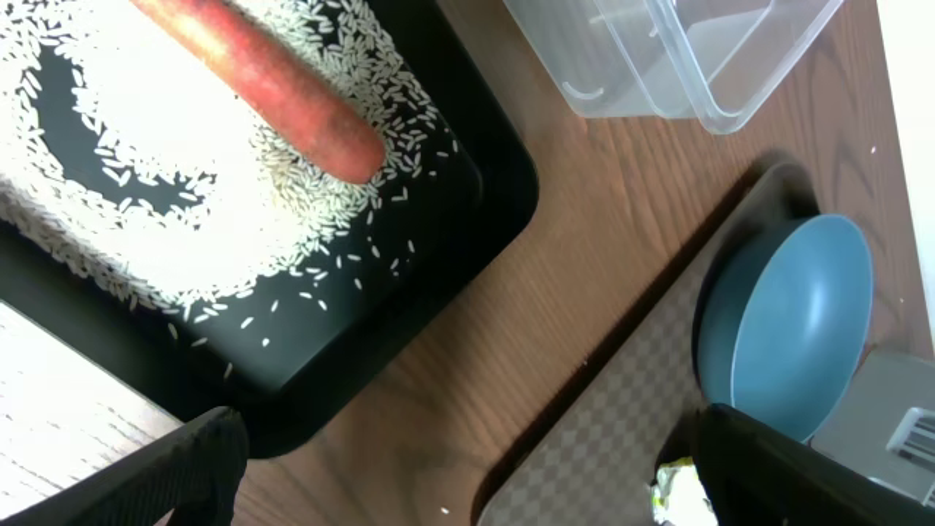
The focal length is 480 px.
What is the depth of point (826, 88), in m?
0.414
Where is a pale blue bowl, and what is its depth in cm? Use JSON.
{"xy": [791, 300], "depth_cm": 42.6}
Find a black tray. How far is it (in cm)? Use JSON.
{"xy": [294, 382], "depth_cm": 23.2}
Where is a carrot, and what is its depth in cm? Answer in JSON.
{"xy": [273, 81], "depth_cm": 18.4}
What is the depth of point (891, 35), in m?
0.444
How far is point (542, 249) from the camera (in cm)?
29.6
